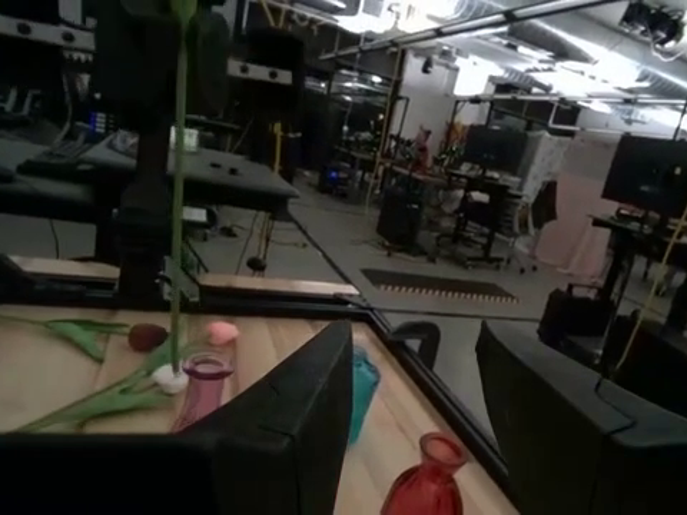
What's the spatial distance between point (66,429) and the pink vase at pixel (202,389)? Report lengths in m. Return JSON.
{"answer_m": 0.213}
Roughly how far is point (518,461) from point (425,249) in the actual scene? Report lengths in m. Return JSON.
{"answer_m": 4.708}
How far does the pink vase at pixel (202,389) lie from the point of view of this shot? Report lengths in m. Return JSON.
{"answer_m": 0.302}
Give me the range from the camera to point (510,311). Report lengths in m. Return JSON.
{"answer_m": 3.509}
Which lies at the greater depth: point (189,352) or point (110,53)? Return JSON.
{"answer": "point (189,352)"}
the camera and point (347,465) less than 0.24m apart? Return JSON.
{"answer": false}
